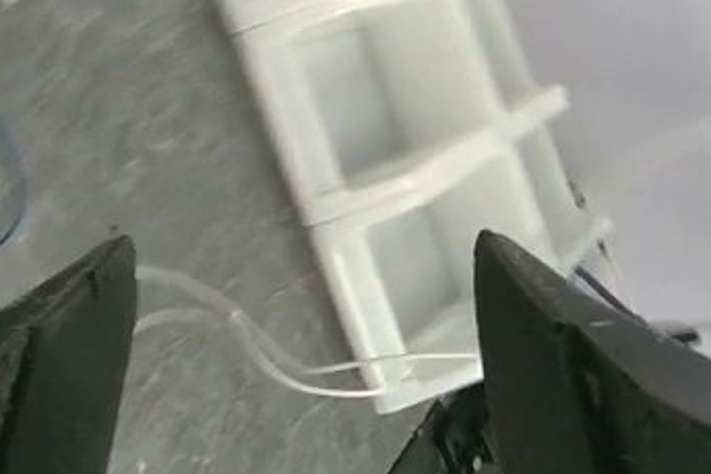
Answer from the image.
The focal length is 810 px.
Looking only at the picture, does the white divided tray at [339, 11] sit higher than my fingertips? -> Yes.
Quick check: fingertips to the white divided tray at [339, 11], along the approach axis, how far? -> 286 mm more.
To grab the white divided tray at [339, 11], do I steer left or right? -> The white divided tray at [339, 11]? right.
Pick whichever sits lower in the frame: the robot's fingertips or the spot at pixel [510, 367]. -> The spot at pixel [510, 367] is lower in the frame.
